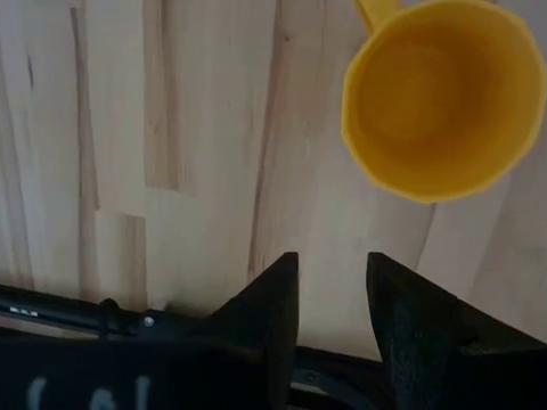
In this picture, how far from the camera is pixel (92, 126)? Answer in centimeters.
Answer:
Along the camera's viewing axis, pixel (92, 126) is 30.2 centimeters out.
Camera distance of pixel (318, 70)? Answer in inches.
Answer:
Pixel (318, 70) sits 10.0 inches from the camera.
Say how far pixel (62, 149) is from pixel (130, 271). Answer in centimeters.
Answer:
Straight-line distance, pixel (62, 149) to pixel (130, 271): 11.8 centimeters.
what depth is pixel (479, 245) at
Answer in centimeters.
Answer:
The z-distance from the camera to pixel (479, 245) is 27.3 centimeters.
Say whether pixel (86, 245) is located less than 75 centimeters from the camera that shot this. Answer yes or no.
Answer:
Yes.
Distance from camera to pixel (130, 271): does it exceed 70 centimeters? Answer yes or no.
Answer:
No.
